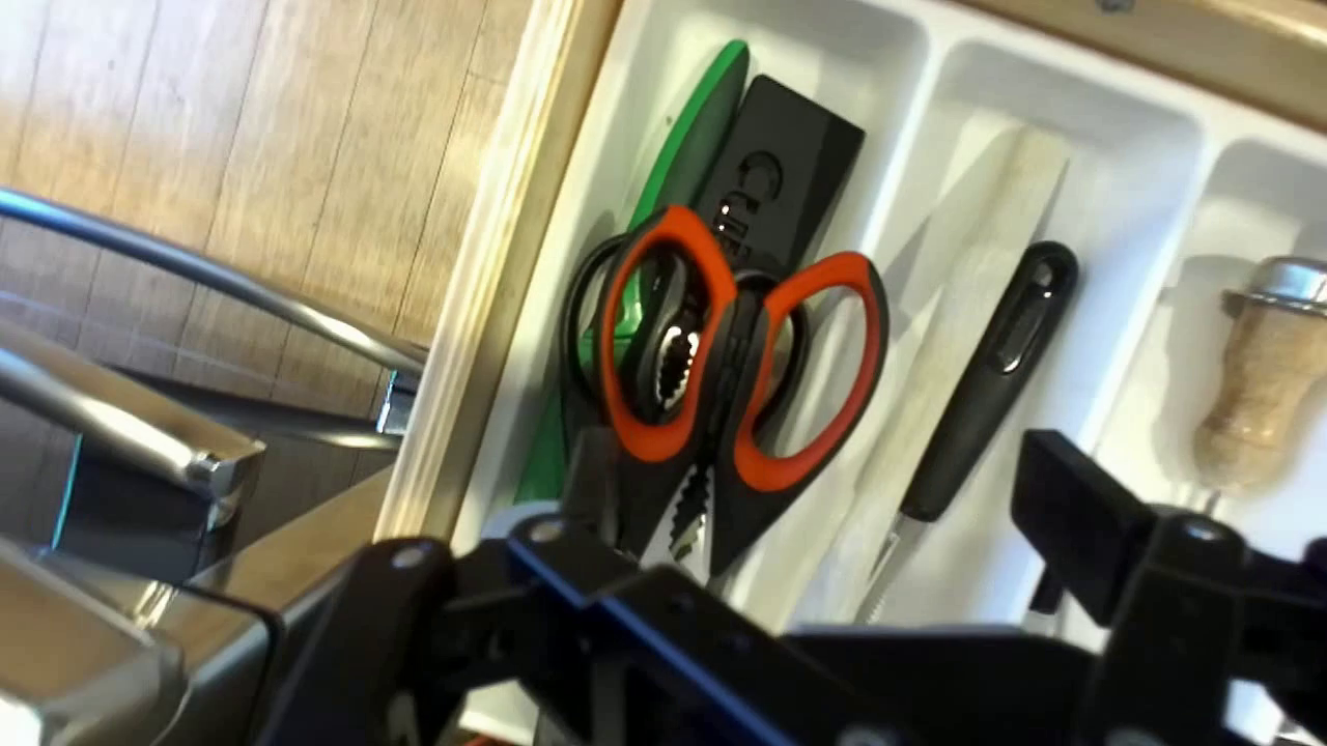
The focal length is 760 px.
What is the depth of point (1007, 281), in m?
0.260
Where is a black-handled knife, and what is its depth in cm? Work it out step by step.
Location: (989, 383)
Edge pixels: (938, 422), (986, 446)
Span in pixels = sqrt((986 - 938)^2 + (446 - 422)^2) = 54 px
Real span: about 1.8 cm
Depth = focal length * real span / span in pixels = 760 * 1.8 / 54 = 25.3 cm
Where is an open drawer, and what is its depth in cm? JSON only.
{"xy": [509, 260], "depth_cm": 21.6}
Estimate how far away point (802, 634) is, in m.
0.098
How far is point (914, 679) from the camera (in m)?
0.088
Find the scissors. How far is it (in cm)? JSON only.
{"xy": [665, 440], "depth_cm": 22.3}
